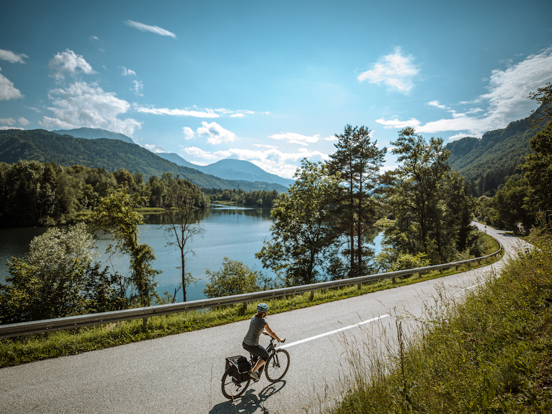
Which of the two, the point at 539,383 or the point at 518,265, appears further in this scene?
the point at 518,265

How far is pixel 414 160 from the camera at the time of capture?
971 inches

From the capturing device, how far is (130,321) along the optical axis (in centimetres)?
704

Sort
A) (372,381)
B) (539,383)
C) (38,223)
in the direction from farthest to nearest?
(38,223) > (372,381) > (539,383)

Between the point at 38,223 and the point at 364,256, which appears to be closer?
the point at 364,256

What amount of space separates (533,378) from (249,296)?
6617mm

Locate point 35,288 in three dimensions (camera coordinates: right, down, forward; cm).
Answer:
(-1051, 355, 1079)

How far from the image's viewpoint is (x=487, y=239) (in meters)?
35.1

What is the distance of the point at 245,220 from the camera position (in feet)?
258

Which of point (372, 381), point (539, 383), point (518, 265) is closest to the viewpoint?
point (539, 383)

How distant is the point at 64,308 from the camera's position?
37.9ft

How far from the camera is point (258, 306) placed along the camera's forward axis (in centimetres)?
462

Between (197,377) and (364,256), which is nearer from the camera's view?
(197,377)

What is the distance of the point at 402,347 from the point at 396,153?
2479 cm

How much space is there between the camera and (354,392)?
161 inches

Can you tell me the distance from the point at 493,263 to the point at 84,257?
1096 inches

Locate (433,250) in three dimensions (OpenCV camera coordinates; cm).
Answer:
(1508, 421, 2537)

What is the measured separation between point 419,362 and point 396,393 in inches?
30.7

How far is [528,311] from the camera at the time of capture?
189 inches

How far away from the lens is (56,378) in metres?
4.41

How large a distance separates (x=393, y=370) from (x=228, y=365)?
8.71ft

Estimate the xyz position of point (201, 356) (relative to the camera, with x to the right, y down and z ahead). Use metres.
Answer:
(-1.59, 3.18, 5.39)

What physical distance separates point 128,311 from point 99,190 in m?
77.9
